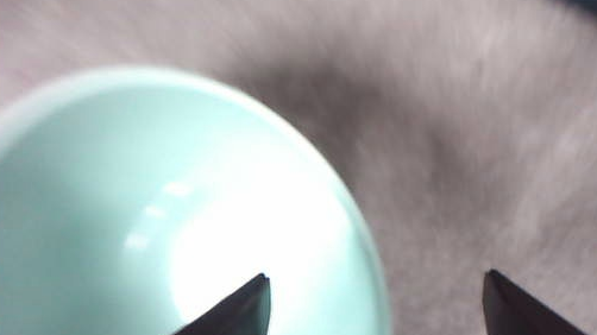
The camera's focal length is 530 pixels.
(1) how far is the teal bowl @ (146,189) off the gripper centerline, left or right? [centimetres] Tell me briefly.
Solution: Looks like 7.3 centimeters to the left.
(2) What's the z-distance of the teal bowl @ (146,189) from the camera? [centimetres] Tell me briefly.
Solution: Close to 17.2 centimeters.
